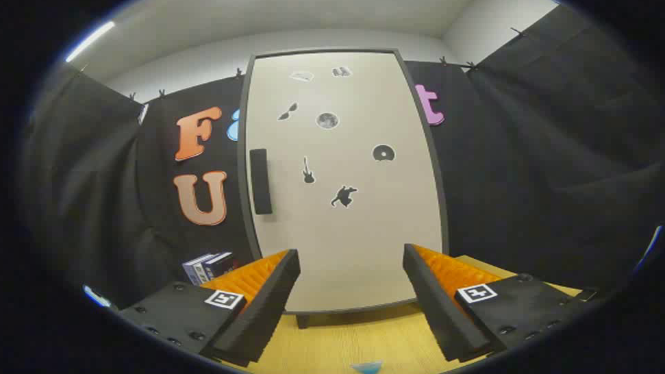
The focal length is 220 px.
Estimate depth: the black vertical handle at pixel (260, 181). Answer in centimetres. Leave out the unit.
39.4
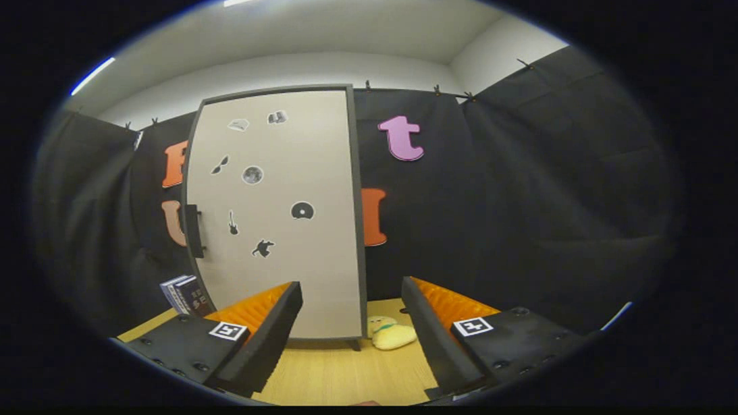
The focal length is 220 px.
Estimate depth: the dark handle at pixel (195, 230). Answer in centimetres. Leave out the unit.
30.5
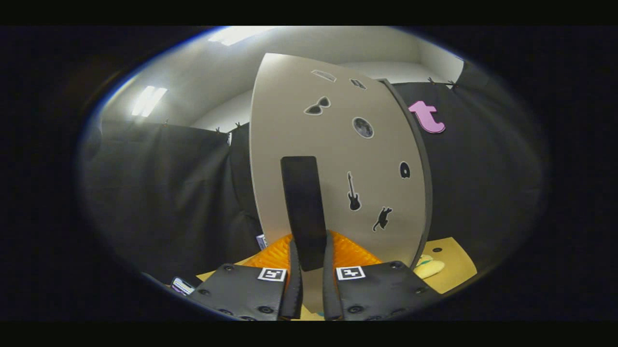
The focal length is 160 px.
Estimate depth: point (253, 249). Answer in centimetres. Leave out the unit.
123.8
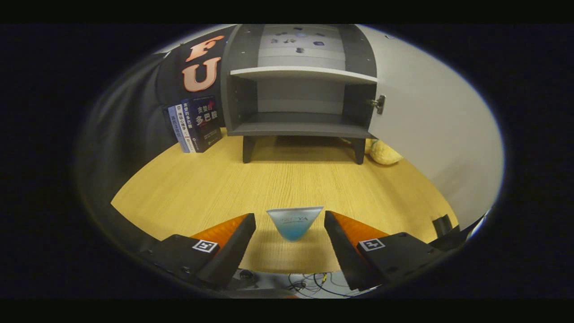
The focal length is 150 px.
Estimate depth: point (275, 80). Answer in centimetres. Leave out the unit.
45.6
